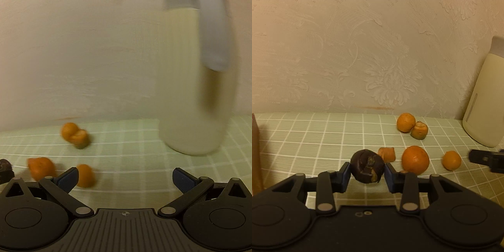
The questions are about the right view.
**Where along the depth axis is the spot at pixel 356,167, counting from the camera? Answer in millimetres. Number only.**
134

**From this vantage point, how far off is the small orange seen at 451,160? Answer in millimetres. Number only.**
202

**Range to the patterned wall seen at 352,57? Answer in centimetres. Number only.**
28.1

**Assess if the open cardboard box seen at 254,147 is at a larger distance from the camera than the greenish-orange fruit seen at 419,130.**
No

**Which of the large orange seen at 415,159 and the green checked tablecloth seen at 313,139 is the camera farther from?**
green checked tablecloth

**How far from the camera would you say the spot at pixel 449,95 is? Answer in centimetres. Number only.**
35.4

